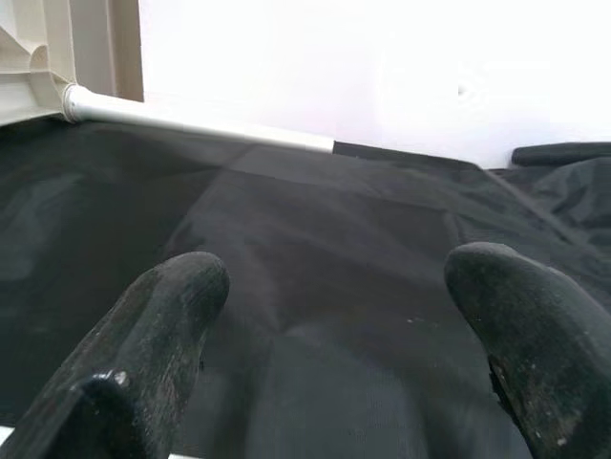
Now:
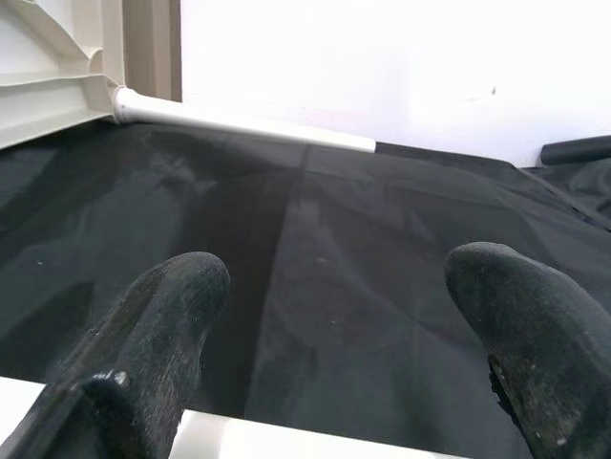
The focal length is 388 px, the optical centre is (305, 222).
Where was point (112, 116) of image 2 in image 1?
[61, 113]
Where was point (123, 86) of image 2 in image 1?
[74, 83]
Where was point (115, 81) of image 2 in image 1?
[65, 78]
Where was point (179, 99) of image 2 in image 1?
[141, 99]
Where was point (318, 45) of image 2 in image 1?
[281, 44]
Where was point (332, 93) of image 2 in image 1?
[297, 92]
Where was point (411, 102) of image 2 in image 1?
[377, 102]
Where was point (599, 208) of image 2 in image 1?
[554, 210]
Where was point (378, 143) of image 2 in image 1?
[336, 143]
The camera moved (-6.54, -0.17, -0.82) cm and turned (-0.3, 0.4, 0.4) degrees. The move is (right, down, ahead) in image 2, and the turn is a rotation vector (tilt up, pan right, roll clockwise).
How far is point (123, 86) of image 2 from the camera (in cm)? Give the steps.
In image 1: (74, 83)
Lens distortion: small
Corrected for the turn = (74, 83) rotated by (0.3, -0.4, -0.4) degrees = (69, 82)
Disparity in x = 69 - 123 = -54 px
Pixels from centre = 69 - 305 = -236 px
Depth = (focal length * move right - pixels from centre * move ahead) / disparity = (388 * (-6.54) - (-236) * (-0.82)) / (-54) = (-2537.52 - 193.52) / (-54) = -2731.04 / (-54) = 50.6 cm
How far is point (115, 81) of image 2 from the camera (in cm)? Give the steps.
In image 1: (65, 78)
Lens distortion: small
Corrected for the turn = (65, 78) rotated by (0.3, -0.4, -0.4) degrees = (60, 77)
Disparity in x = 60 - 115 = -55 px
Pixels from centre = 60 - 305 = -245 px
Depth = (focal length * move right - pixels from centre * move ahead) / disparity = (388 * (-6.54) - (-245) * (-0.82)) / (-55) = (-2537.52 - 200.9) / (-55) = -2738.42 / (-55) = 49.8 cm
